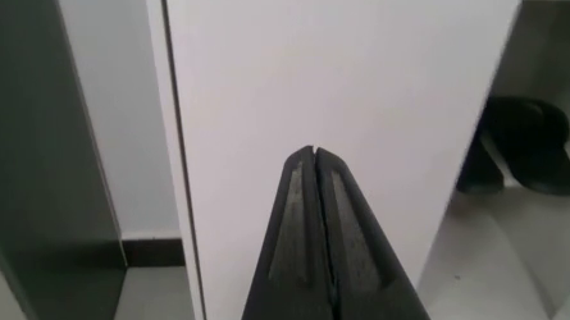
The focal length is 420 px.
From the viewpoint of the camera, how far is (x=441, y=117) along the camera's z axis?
14.76 inches

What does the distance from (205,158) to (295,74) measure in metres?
0.11

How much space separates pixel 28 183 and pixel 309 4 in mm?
384

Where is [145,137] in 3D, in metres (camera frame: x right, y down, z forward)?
(-0.235, -0.037, 0.705)

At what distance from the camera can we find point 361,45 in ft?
1.09

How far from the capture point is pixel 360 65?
0.34 m

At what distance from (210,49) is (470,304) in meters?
0.55

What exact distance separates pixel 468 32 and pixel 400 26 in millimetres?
56

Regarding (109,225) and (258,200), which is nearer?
(258,200)

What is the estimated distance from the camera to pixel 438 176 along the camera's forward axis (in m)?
0.41

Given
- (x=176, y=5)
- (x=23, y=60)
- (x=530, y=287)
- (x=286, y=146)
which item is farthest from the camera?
(x=530, y=287)

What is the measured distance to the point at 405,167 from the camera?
403mm

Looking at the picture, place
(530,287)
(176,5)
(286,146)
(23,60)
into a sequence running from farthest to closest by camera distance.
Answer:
(530,287) → (23,60) → (286,146) → (176,5)

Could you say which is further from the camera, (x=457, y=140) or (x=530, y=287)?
(x=530, y=287)

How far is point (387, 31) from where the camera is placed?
329mm

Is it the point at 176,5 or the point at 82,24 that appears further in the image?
the point at 82,24

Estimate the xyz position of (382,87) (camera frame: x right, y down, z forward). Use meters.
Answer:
(0.082, -0.060, 0.355)

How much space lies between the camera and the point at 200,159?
0.38 m

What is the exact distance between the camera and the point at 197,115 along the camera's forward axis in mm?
353

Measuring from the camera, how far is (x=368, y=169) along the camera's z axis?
402 millimetres

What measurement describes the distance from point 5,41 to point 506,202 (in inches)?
30.41

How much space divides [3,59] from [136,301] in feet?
1.66

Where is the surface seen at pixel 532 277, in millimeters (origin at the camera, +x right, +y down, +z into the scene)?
(392, 186, 654)
